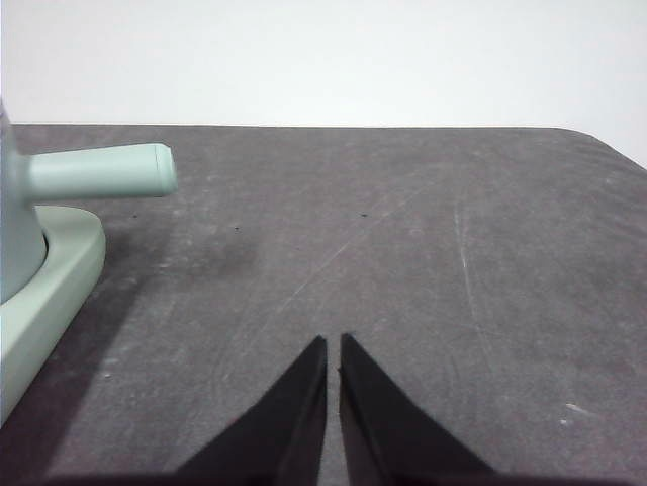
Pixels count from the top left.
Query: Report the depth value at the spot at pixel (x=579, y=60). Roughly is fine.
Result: Approximately 670 mm
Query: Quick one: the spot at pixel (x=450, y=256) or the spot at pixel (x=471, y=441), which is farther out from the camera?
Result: The spot at pixel (x=450, y=256)
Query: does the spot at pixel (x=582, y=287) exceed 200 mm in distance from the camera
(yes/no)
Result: Yes
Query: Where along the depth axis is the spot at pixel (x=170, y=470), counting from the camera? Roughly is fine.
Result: Approximately 227 mm
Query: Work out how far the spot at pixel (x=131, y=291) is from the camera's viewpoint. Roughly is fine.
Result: Approximately 348 mm
